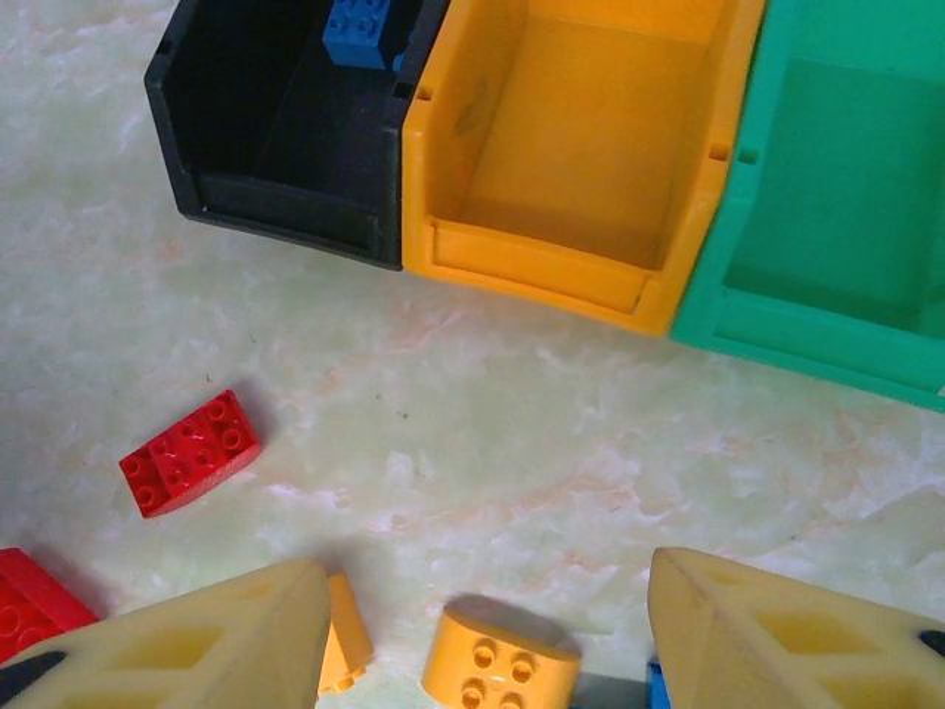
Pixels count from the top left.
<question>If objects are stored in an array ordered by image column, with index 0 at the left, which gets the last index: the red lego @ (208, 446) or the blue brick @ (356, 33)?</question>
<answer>the blue brick</answer>
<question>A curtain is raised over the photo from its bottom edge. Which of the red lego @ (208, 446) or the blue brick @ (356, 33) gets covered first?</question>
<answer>the red lego</answer>
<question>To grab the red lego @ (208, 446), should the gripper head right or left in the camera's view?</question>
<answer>left</answer>
